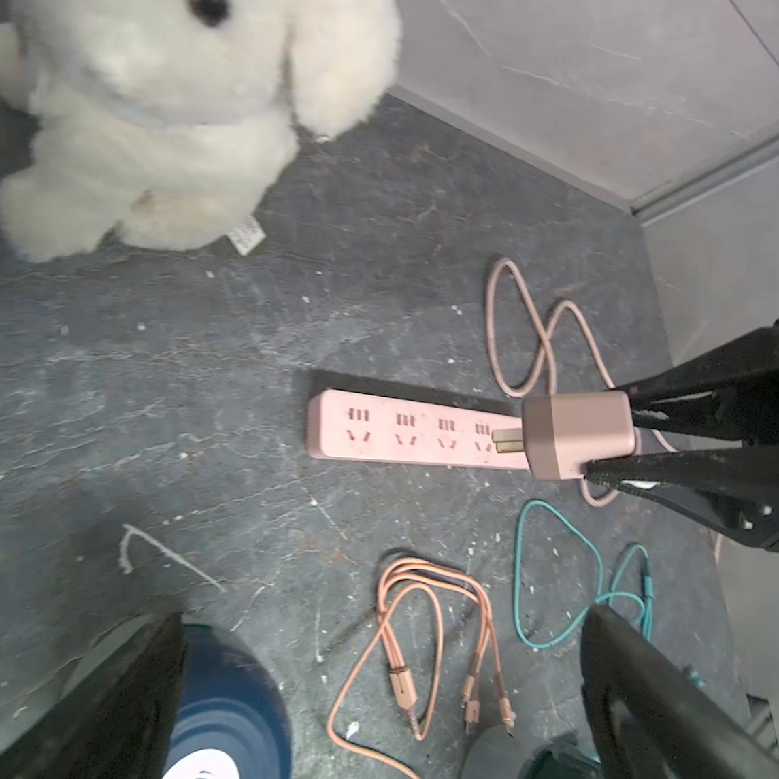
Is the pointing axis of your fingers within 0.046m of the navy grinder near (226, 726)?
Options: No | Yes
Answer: No
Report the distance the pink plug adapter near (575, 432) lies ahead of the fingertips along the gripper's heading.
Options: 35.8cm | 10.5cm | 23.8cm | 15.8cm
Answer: 10.5cm
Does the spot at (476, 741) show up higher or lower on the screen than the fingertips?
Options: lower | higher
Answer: lower
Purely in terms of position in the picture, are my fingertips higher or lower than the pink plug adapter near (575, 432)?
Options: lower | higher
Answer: lower
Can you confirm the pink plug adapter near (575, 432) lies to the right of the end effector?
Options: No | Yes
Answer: Yes
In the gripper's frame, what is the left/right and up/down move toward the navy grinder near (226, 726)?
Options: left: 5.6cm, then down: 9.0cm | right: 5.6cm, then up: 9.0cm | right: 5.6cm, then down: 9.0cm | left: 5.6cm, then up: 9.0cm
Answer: left: 5.6cm, then down: 9.0cm
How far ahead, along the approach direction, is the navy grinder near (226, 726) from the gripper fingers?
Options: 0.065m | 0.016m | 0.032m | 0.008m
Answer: 0.032m
